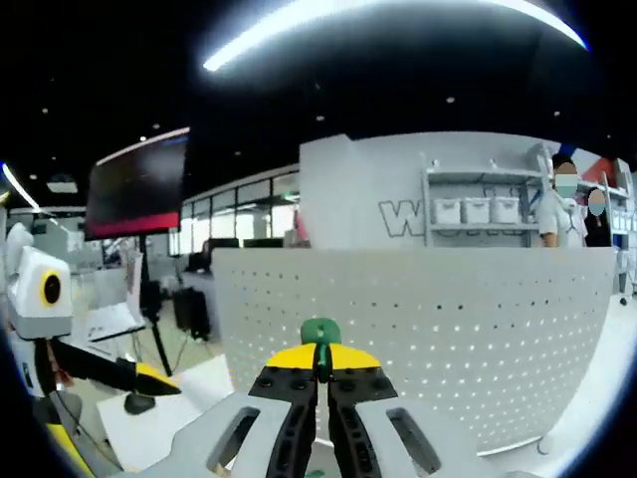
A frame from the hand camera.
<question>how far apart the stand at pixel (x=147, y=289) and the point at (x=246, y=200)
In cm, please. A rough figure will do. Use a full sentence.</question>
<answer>The Euclidean distance from the stand at pixel (x=147, y=289) to the point at (x=246, y=200) measures 402 cm.</answer>
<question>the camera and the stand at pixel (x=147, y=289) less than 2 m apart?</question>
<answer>Yes</answer>
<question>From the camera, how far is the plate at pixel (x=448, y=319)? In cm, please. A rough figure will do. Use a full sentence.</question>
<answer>Measured from the camera, the plate at pixel (x=448, y=319) is 20 cm away.</answer>
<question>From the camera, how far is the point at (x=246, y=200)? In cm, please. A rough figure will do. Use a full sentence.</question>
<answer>The distance between the lens and the point at (x=246, y=200) is 437 cm.</answer>
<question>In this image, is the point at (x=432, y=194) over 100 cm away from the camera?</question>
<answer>Yes</answer>
